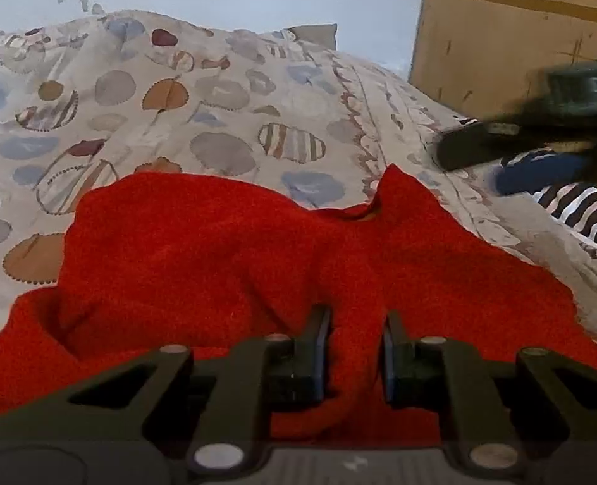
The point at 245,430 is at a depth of 70 mm.
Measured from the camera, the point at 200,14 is 1333 mm away.
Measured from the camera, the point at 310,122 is 580 mm away.
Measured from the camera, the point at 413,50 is 1536 mm away.
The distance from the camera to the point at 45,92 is 519 mm.
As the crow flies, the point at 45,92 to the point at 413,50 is 1350 mm.
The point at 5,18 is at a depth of 1163 mm.
